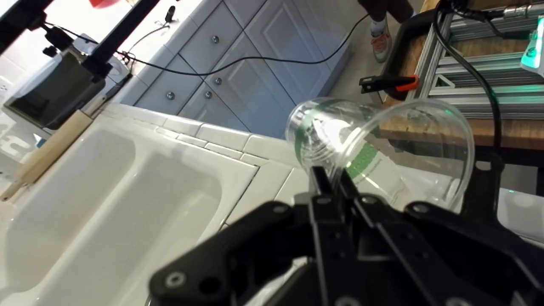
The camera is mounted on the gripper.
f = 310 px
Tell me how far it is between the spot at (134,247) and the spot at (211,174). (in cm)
36.3 cm
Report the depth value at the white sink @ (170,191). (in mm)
790 mm
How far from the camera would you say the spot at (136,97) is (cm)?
107.1 cm
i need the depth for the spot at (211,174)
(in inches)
21.4 in
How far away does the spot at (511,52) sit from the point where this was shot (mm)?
543 mm
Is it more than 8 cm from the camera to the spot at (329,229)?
Yep
